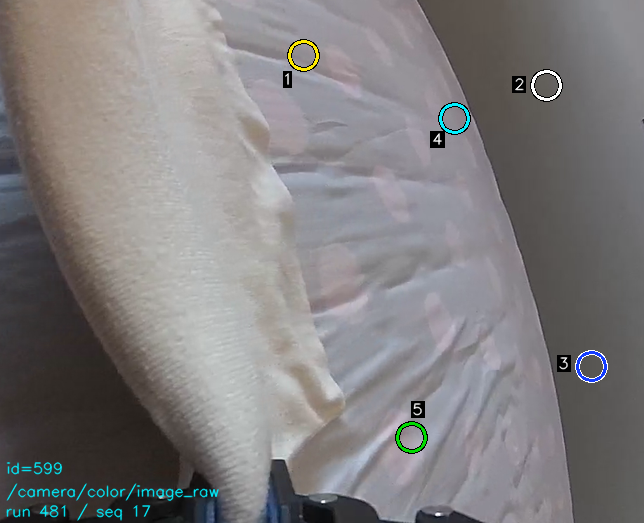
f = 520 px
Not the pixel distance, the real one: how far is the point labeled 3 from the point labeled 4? Approx. 121.5cm
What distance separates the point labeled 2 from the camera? Approx. 174.0cm
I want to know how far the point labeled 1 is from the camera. Approx. 52.6cm
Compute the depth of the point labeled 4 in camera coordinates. Approx. 103.2cm
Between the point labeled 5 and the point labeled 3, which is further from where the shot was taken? The point labeled 3
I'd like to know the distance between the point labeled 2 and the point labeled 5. Approx. 169.0cm
